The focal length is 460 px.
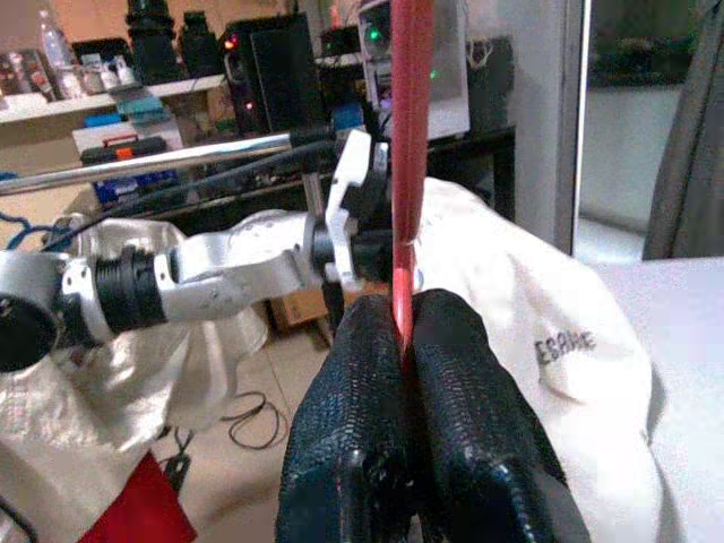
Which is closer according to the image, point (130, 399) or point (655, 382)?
point (655, 382)

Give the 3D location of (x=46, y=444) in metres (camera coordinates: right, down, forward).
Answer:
(-0.404, 0.227, 0.576)

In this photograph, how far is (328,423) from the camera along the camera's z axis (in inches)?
2.33

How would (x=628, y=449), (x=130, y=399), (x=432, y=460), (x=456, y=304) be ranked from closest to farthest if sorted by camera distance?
1. (x=432, y=460)
2. (x=456, y=304)
3. (x=628, y=449)
4. (x=130, y=399)

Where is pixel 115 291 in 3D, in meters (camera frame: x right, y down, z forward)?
(-0.165, 0.017, 0.302)

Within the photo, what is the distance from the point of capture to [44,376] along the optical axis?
1.963 ft

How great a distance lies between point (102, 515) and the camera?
25.15 inches

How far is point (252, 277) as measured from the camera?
32.2 centimetres

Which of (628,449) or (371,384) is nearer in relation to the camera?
(371,384)

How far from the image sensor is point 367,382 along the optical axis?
63mm

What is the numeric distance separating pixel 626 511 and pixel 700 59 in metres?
1.179

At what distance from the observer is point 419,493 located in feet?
0.199

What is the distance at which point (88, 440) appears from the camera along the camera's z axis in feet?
2.041

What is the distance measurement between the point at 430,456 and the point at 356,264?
0.247 meters

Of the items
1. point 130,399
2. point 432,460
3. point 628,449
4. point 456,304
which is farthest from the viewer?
point 130,399

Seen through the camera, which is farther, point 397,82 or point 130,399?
point 130,399

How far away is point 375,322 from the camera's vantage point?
7.8cm

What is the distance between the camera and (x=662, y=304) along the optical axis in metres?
0.434

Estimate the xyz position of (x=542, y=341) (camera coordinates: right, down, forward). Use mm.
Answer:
(144, 60, 361)

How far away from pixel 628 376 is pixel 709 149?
99.8 cm

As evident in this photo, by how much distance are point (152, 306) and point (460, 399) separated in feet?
0.972

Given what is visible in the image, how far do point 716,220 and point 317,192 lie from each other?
0.994 meters

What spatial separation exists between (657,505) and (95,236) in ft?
2.388
